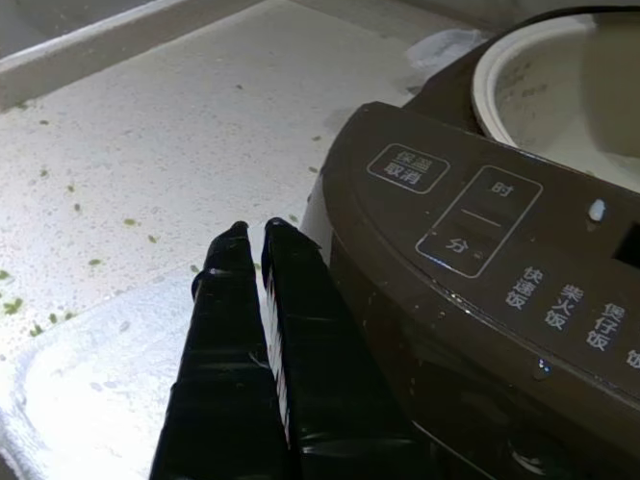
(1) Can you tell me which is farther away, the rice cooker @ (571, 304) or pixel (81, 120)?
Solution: pixel (81, 120)
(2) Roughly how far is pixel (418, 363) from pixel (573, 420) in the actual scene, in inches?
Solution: 1.5
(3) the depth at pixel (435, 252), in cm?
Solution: 18.0
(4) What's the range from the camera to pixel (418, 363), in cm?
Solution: 17.3
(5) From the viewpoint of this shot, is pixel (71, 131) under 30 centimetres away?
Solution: No
